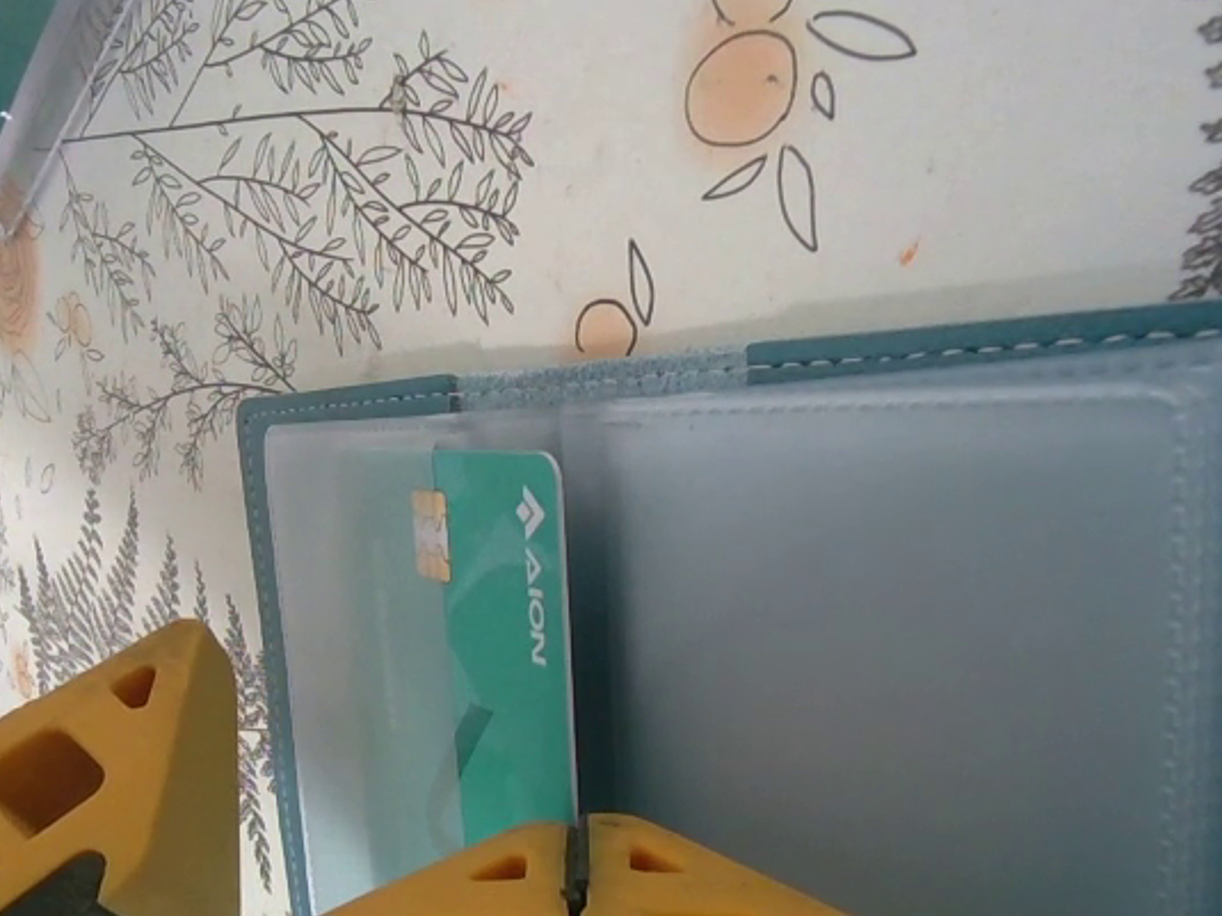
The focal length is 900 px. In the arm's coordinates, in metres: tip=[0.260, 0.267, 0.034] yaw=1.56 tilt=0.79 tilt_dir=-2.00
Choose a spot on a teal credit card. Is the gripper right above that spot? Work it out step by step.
Teal credit card: pixel (501, 659)
Where the gripper would land: (668, 815)
Gap right in the image ≈ -0.018 m
Gap up in the image ≈ 0.018 m
Image right, in the arm's axes = (cos(yaw), sin(yaw)) = (cos(1.56), sin(1.56)) = (0.011, 1.000)
Image up, in the arm's axes = (-sin(yaw), cos(yaw)) = (-1.000, 0.011)
Move = gap right · image right + gap up · image up = -0.018 · (0.011, 1.000) + 0.018 · (-1.000, 0.011) = (-0.018, -0.018) m
Target = tip + move = (0.260, 0.267) + (-0.018, -0.018) = (0.242, 0.249) m
Distance to move = √((-0.018)² + (-0.018)²) = 0.025 m
Lined up (within 0.02 m)? 0.025 ≥ 0.02, so no
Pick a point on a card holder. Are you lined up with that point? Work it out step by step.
Card holder: pixel (914, 659)
Where the gripper would land: (668, 815)
Gap right in the image ≈ 0.028 m
Gap up in the image ≈ 0.024 m
Image right, in the arm's axes = (cos(yaw), sin(yaw)) = (cos(1.56), sin(1.56)) = (0.011, 1.000)
Image up, in the arm's axes = (-sin(yaw), cos(yaw)) = (-1.000, 0.011)
Move = gap right · image right + gap up · image up = 0.028 · (0.011, 1.000) + 0.024 · (-1.000, 0.011) = (-0.024, 0.028) m
Target = tip + move = (0.260, 0.267) + (-0.024, 0.028) = (0.236, 0.295) m
Distance to move = √((-0.024)² + 0.028²) = 0.037 m
Lined up (within 0.02 m)? 0.037 ≥ 0.02, so no
